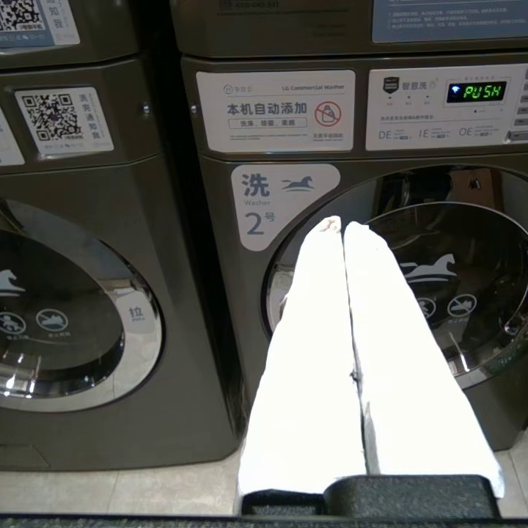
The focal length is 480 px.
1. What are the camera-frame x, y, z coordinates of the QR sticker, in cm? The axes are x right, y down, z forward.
-29.9, -19.7, 61.1
